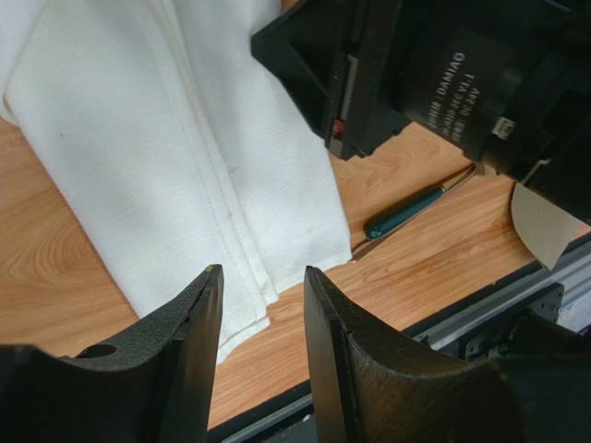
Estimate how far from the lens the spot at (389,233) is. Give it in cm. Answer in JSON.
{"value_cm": 33.6}
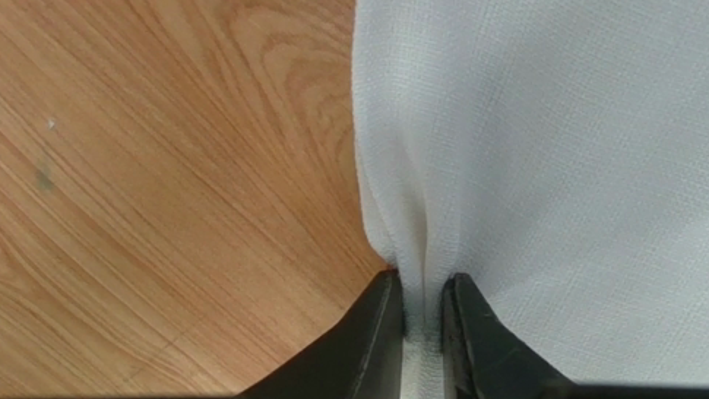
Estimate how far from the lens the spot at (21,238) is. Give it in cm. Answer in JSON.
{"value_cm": 16.0}
